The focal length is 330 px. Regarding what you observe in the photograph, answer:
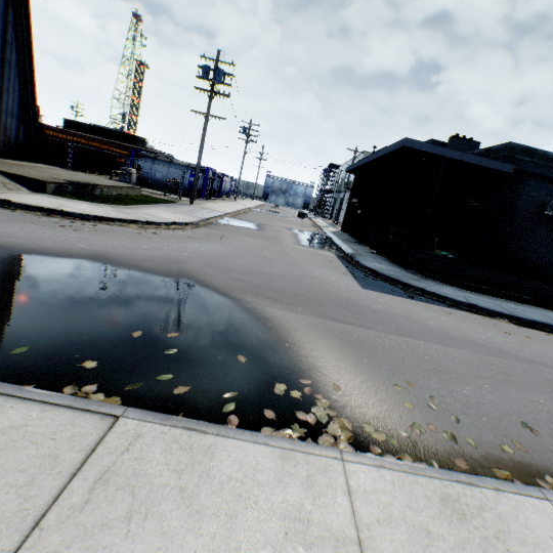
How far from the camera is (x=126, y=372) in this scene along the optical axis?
3726mm

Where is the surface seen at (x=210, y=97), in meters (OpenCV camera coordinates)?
(-4.25, -11.63, 20.89)

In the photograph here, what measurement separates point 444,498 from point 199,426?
2.08 meters

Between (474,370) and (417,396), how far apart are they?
213 centimetres

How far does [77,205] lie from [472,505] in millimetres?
13604

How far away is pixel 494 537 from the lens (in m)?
2.42

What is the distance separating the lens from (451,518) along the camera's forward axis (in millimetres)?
2498

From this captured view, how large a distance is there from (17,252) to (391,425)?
23.8 ft

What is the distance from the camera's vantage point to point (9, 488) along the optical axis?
6.89ft

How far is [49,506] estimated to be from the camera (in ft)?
6.72

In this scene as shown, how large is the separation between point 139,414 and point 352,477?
1822 mm

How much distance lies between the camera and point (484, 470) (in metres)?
3.38

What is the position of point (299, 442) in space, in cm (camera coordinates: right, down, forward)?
(21, 144, 294)

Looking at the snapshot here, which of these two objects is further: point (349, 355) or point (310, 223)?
point (310, 223)

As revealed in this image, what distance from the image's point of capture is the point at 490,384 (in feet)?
17.8

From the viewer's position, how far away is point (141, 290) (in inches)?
241

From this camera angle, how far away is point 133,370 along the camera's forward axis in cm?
379

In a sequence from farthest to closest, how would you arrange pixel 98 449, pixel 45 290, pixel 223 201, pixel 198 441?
pixel 223 201, pixel 45 290, pixel 198 441, pixel 98 449

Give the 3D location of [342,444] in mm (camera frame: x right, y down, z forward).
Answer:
(661, 1655, 3307)

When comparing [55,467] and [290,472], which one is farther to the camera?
[290,472]

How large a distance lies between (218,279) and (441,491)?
6.03 m

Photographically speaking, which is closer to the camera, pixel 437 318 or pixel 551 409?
pixel 551 409

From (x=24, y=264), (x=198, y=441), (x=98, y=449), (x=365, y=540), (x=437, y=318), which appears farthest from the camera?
(x=437, y=318)
